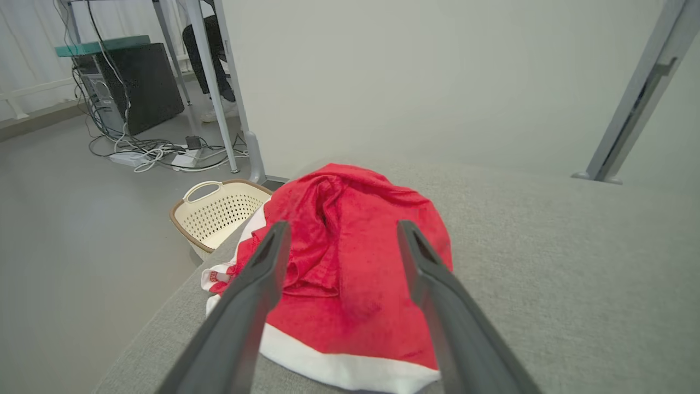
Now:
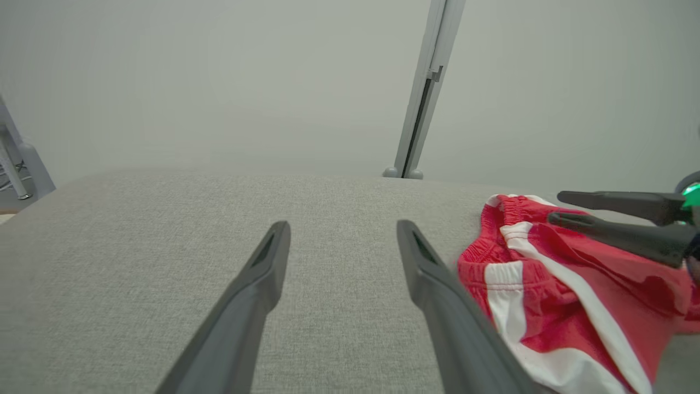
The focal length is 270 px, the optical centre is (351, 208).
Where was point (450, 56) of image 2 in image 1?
[689, 48]
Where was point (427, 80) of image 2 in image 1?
[652, 72]
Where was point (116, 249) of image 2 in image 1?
hidden
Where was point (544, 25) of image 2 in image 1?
out of view
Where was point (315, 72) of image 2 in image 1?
[512, 67]
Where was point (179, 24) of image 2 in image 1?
[388, 30]
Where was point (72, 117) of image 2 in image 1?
[289, 112]
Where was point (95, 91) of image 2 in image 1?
[310, 91]
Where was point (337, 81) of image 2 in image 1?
[535, 76]
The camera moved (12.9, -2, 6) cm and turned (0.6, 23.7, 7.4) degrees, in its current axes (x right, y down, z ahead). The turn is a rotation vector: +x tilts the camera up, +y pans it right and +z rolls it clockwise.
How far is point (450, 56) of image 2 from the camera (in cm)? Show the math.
Match in image 1: (689, 48)
Lens distortion: too large to triangulate
Depth by eye ≈ 60.3 cm
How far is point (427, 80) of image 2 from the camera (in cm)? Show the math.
Match in image 1: (652, 72)
Lens distortion: too large to triangulate
Depth by eye ≈ 64.3 cm
